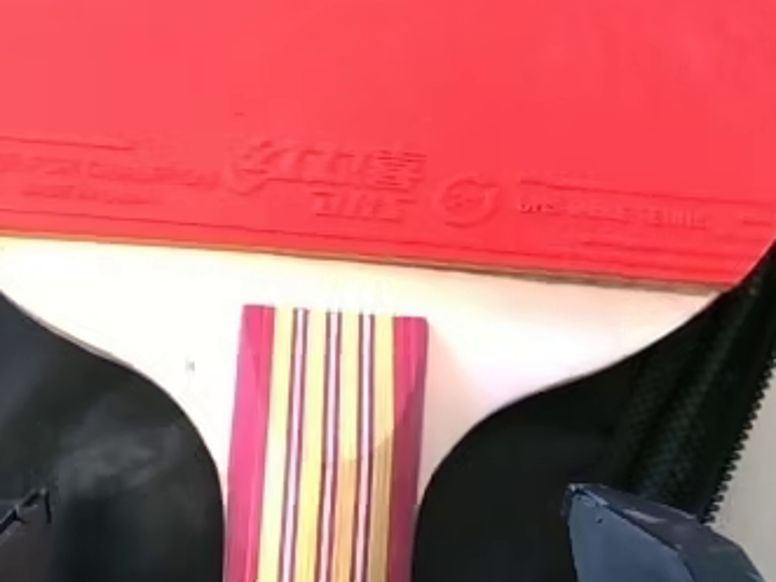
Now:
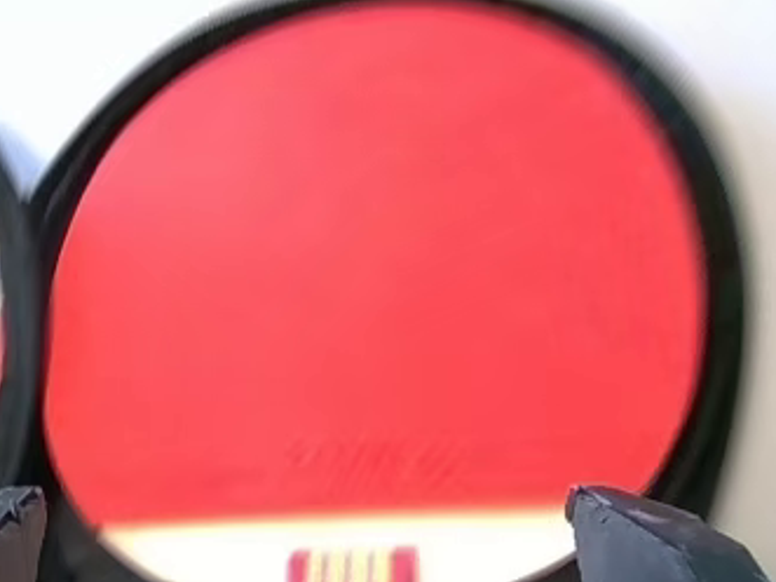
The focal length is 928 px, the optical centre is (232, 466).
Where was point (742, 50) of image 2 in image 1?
out of view
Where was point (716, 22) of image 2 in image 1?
out of view
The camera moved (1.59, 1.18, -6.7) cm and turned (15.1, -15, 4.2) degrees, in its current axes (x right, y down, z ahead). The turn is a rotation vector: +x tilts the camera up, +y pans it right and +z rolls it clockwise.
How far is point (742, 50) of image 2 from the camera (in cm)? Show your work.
Same point in image 1: out of view, so can't triangulate
Depth by eye ≈ 22.3 cm
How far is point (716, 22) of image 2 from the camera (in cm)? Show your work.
Same point in image 1: out of view, so can't triangulate
Depth by eye ≈ 22.8 cm
